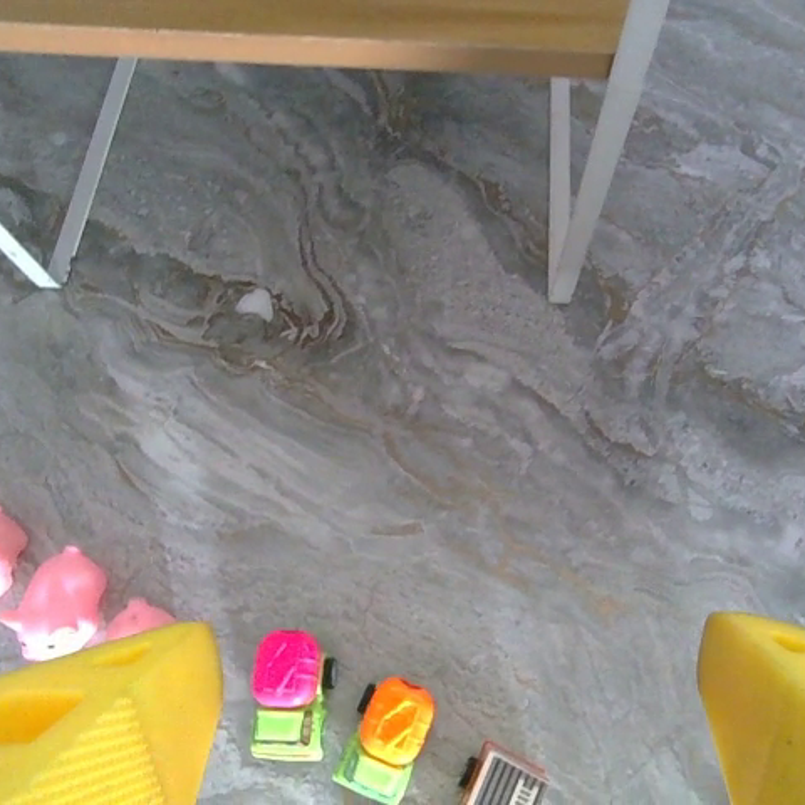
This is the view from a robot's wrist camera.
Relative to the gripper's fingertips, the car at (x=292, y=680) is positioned 65mm to the left, 138mm down and 119mm forward.
